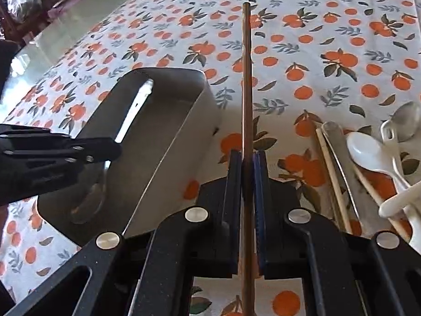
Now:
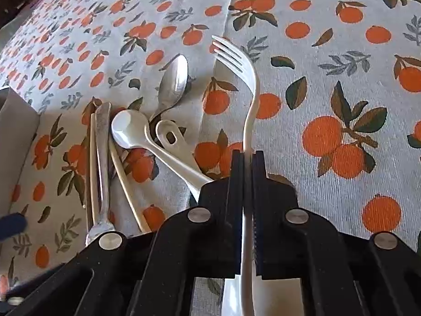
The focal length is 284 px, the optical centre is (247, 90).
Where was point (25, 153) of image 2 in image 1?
[206, 147]
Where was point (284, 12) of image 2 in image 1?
out of view
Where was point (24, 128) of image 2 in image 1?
[210, 120]
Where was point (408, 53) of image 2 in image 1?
out of view
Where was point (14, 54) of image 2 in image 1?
[134, 25]
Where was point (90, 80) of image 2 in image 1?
[292, 90]
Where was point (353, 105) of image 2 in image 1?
out of view
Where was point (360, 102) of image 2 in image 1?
out of view
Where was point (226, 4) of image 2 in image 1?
out of view
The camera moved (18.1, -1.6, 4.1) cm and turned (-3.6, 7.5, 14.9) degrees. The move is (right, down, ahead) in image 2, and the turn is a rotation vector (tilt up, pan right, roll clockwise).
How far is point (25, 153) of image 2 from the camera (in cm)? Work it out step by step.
Match in image 1: (206, 147)
Lens distortion: too large to triangulate
Depth by eye ≈ 23.7 cm
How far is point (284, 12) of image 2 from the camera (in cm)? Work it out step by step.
Match in image 1: out of view, so can't triangulate
Depth by eye ≈ 25.2 cm
